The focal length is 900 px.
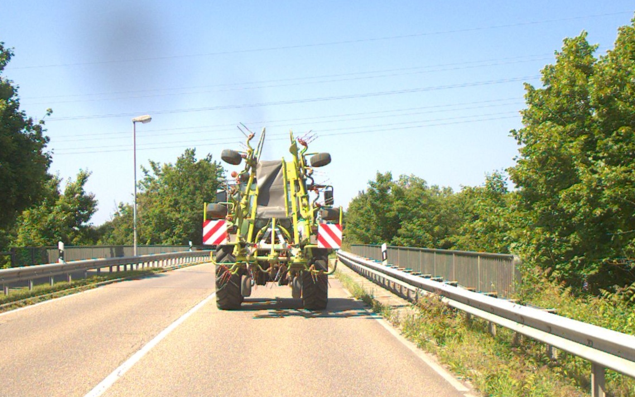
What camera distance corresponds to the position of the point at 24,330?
13.7 metres

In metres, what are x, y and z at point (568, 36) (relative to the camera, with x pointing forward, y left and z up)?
(18.98, -5.21, 3.19)

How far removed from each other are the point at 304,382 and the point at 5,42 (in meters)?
26.5

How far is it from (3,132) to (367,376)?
2274cm

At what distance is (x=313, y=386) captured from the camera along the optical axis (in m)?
8.76

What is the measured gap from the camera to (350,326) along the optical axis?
48.0ft

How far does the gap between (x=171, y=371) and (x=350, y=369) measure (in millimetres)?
1969

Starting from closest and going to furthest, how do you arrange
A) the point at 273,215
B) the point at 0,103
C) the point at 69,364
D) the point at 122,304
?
1. the point at 69,364
2. the point at 273,215
3. the point at 122,304
4. the point at 0,103

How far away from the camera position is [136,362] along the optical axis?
10.3 m

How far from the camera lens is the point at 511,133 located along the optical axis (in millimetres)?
19064

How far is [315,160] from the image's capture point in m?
17.0

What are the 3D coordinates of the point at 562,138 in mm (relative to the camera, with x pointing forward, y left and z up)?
(17776, -4780, 1110)

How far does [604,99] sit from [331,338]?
26.9 ft

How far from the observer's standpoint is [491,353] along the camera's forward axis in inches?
405

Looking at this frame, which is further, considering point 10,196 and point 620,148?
point 10,196

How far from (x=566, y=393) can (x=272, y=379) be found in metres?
2.91

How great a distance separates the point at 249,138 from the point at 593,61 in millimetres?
7522

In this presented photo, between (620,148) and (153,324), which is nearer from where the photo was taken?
(153,324)

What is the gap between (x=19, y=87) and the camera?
3423 cm

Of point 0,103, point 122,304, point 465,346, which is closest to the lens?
point 465,346

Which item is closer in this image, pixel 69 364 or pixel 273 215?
pixel 69 364

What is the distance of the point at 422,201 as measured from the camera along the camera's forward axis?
198 ft

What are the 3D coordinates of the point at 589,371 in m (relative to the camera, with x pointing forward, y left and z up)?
(8.86, -2.66, -1.61)
